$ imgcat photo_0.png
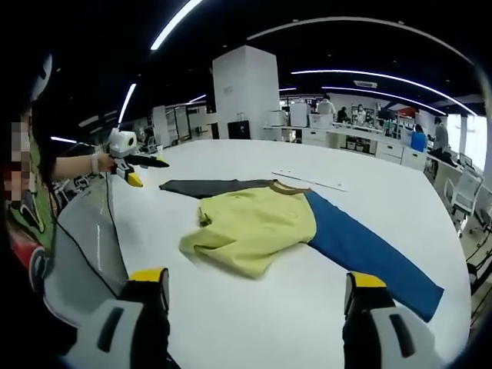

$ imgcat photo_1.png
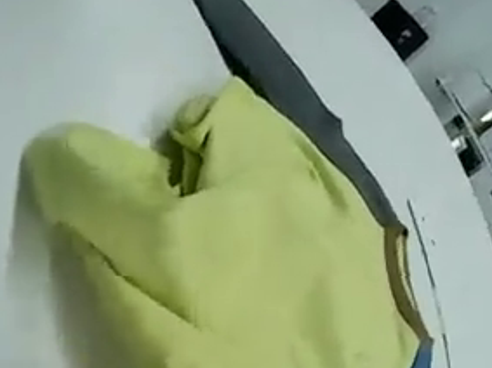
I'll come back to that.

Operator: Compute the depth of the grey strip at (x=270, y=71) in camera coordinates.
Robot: About 0.37 meters.
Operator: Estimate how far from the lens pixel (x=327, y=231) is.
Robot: About 0.27 meters.
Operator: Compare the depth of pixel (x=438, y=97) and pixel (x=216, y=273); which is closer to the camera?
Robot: Pixel (x=216, y=273).
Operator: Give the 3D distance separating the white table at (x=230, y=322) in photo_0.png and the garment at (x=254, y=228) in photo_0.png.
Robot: About 0.20 meters.
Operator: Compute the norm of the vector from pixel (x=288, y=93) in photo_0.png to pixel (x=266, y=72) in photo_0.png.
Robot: About 3.39 meters.
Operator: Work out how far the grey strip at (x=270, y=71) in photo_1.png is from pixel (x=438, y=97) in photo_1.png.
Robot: About 2.61 meters.
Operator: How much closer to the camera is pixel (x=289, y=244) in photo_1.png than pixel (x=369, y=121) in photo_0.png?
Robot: 4.06 meters.
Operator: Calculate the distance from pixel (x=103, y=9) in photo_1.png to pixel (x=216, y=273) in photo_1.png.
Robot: About 0.23 meters.
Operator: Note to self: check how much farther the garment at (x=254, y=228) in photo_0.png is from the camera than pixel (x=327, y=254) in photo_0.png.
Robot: About 0.08 meters.
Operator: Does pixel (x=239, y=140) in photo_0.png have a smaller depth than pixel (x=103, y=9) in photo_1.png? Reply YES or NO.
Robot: NO.
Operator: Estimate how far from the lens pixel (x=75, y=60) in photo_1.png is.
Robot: About 0.21 meters.
